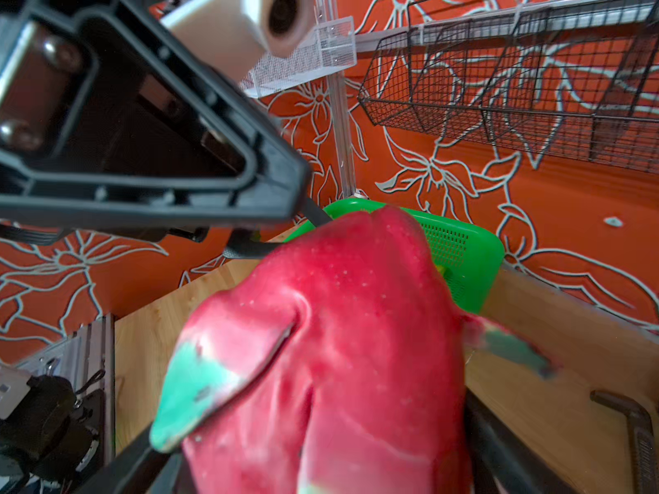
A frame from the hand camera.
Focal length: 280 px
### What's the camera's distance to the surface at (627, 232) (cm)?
Roughly 41.1cm.

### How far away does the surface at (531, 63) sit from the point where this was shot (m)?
That's 0.404m.

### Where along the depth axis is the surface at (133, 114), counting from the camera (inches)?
Roughly 3.2in from the viewpoint.

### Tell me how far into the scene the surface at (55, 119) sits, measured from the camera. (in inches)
The camera is 2.7in from the surface at (55, 119).

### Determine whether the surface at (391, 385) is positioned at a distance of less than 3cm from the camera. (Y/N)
N

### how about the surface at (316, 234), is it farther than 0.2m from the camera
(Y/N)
N

